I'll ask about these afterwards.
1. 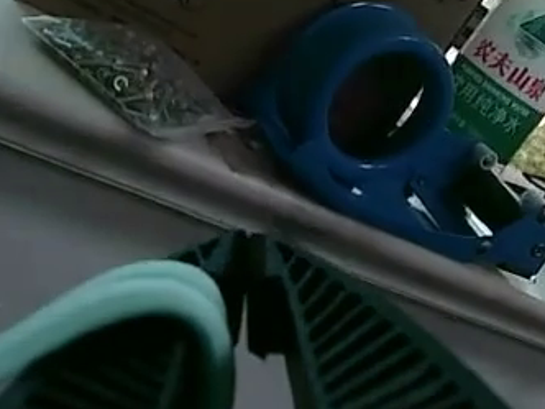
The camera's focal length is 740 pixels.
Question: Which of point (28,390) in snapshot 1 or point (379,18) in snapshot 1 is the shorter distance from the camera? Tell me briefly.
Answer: Point (28,390) in snapshot 1 is nearer.

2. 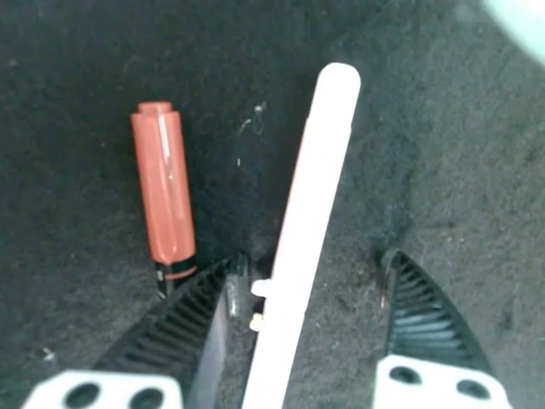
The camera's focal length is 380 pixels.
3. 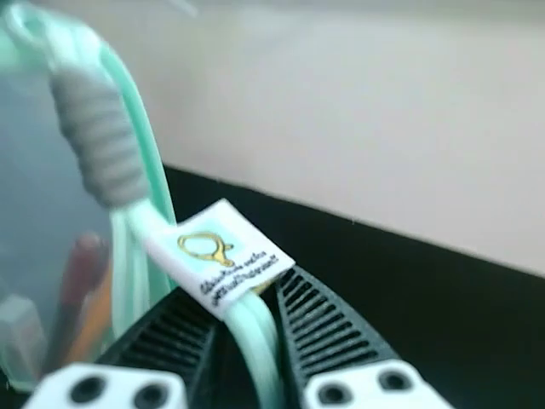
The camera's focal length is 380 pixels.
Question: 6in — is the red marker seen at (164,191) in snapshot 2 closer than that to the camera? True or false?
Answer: true

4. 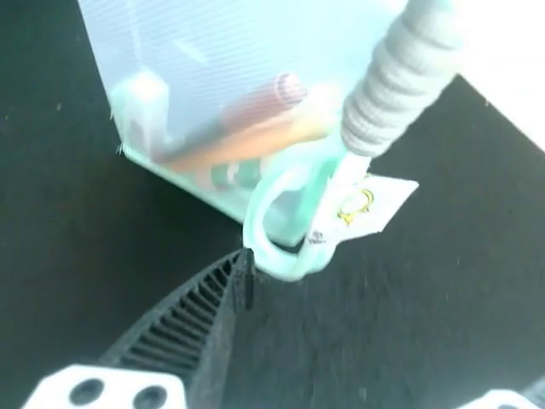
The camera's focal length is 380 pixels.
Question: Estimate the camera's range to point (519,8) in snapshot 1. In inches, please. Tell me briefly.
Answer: About 18.1in from the camera.

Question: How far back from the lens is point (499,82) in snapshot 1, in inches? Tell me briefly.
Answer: Roughly 18.6in.

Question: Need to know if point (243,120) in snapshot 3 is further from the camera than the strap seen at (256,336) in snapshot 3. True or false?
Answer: true

